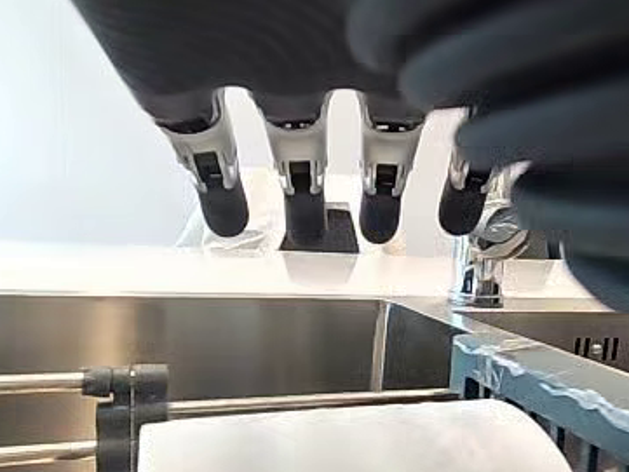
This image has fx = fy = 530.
Could you work out the distance between the surface at (276,86) and the surface at (549,98)? A rough figure will do. Don't use digits.
two inches
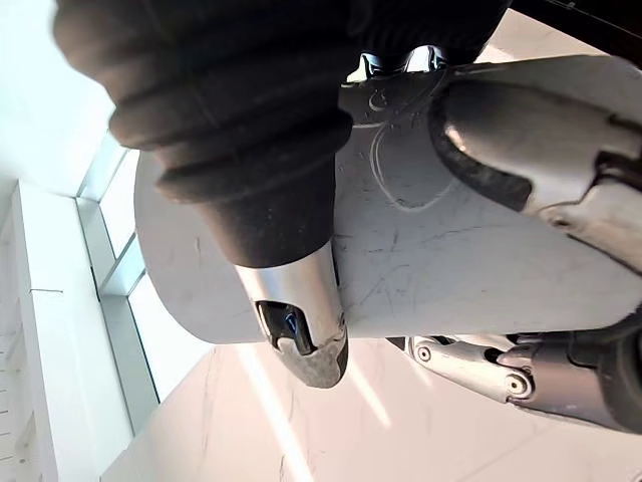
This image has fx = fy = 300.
Could you work out the distance between the surface at (410,193) and the surface at (289,26)? A rough figure will do. Don't use digits.
two inches
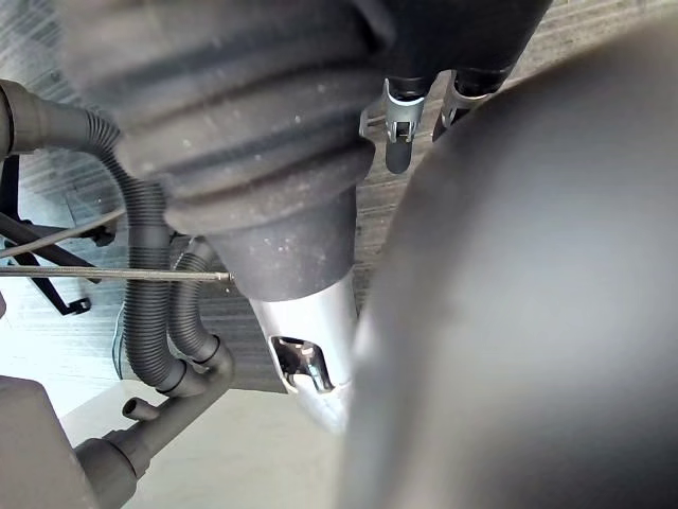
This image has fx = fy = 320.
Could you work out the distance between the surface at (522,486) and the surface at (404,322)? A rough figure will do. Don't use digits.
two inches
